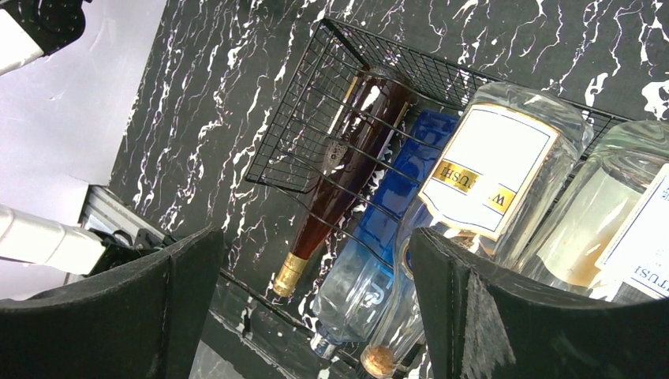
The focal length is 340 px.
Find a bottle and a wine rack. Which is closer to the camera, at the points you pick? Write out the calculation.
Bottle: at (517, 146), depth ≈ 22.1 cm
Wine rack: at (277, 162), depth ≈ 55.2 cm
Depths: 22.1 < 55.2
Closer: bottle
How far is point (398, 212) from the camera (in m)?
0.37
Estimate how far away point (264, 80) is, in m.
0.58
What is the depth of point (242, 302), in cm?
55.8
